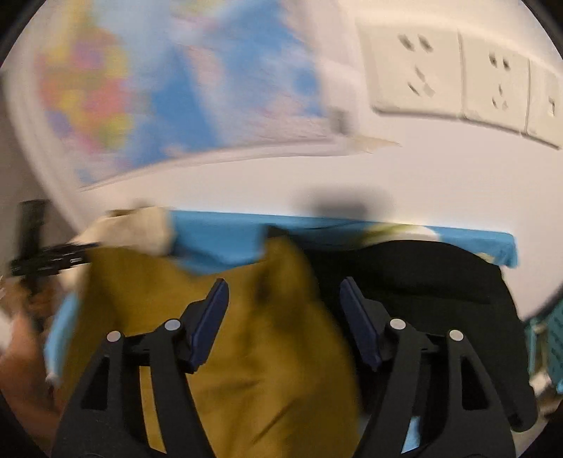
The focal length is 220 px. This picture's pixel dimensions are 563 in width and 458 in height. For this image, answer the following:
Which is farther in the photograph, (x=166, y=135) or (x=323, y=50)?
(x=166, y=135)

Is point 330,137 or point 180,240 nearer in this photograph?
point 330,137

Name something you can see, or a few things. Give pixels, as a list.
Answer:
- sockets (457,81)

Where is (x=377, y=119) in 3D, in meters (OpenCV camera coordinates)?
(0.079, -0.093, 0.150)

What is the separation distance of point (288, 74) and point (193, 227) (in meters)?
0.29

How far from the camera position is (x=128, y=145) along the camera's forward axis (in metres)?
0.31

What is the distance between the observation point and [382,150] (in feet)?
0.54

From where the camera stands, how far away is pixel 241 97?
0.615 feet

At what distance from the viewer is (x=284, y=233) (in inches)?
10.86

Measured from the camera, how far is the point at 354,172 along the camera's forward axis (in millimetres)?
188

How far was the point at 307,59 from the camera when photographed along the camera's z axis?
0.462 feet

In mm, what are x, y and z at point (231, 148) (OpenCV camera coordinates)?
(-58, -96, 232)

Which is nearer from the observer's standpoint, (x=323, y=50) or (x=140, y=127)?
(x=323, y=50)

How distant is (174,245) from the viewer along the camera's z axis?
404 mm

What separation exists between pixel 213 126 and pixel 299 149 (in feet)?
0.35

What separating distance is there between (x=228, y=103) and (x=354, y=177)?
0.15 metres

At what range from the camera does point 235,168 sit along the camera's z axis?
0.25 meters

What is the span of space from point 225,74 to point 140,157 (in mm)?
241
